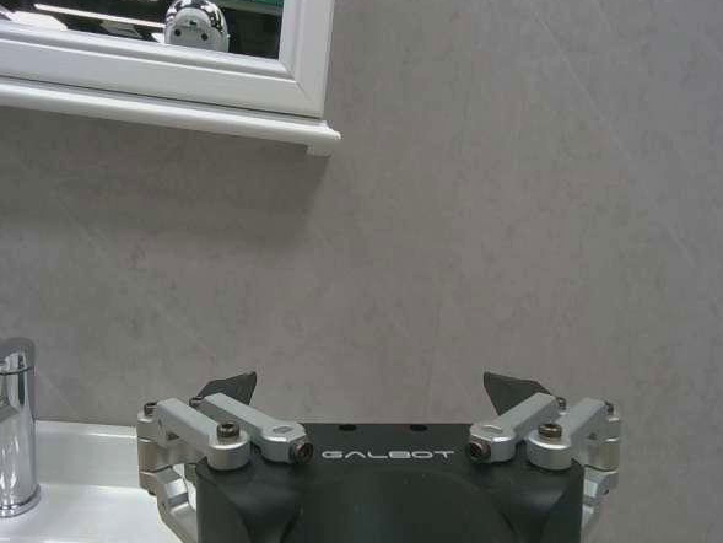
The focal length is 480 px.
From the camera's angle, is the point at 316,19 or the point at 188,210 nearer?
the point at 316,19

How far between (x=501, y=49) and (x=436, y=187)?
182 millimetres

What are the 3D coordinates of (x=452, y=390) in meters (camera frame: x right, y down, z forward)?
(0.123, 0.161, 0.657)

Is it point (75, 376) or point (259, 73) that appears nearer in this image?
point (259, 73)

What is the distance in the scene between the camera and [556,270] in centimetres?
64.7

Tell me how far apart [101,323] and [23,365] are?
0.331 ft

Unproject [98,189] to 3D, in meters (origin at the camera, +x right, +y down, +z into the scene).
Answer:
(-0.311, -0.097, 0.554)

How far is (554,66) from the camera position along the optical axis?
0.597 metres

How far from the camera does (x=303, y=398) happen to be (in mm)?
630

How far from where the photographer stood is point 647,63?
1.996 ft

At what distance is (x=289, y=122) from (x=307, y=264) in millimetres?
192

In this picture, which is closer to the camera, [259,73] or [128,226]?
[259,73]

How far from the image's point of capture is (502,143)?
609 millimetres

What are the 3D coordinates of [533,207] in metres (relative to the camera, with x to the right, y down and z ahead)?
(0.223, -0.084, 0.629)

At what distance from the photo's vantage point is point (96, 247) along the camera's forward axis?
22.12 inches

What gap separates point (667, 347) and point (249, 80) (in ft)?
2.134

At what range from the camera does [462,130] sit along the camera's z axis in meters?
0.600

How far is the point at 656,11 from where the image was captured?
59.6 cm

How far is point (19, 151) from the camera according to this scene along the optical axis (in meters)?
0.537

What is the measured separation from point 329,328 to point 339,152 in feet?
0.728

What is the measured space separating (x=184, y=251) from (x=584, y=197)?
0.516 m
